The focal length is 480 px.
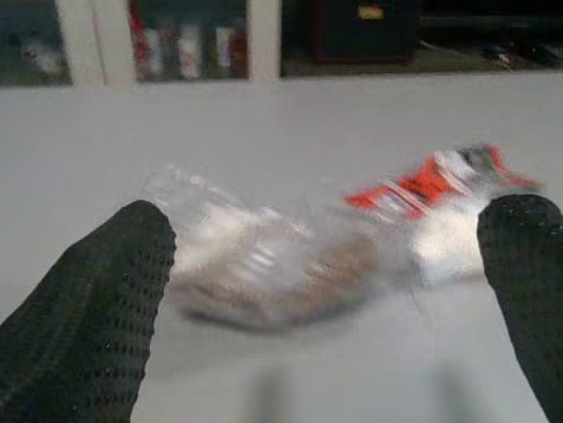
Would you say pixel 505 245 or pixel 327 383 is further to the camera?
pixel 327 383

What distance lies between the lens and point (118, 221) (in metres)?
0.09

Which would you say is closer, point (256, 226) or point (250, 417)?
point (250, 417)

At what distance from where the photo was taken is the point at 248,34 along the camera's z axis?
0.95 metres

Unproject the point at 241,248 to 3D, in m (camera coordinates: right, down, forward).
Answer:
(-0.018, 0.017, 0.221)

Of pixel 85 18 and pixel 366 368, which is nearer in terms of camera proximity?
pixel 366 368

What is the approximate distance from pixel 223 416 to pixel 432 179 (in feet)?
0.77

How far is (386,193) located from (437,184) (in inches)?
1.58

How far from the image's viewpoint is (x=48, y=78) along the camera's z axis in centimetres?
96.1

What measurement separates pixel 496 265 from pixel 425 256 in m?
0.16

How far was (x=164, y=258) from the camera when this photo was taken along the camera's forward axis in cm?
9.7

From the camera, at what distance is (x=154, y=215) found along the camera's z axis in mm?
93

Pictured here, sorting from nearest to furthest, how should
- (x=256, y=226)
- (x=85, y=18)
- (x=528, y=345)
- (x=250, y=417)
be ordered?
(x=528, y=345), (x=250, y=417), (x=256, y=226), (x=85, y=18)

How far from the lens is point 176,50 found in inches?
38.98

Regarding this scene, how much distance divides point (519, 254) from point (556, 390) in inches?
0.90

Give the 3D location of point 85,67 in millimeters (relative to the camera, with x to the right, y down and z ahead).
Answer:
(-375, -274, 898)

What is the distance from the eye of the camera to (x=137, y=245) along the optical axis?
8.2cm

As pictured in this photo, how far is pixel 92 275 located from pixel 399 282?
0.22 meters

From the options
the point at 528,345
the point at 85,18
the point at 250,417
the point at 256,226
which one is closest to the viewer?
the point at 528,345

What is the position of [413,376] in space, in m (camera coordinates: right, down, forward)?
(0.058, 0.073, 0.212)

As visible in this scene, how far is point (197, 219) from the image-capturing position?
24.8cm

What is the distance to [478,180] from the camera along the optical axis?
0.36 meters
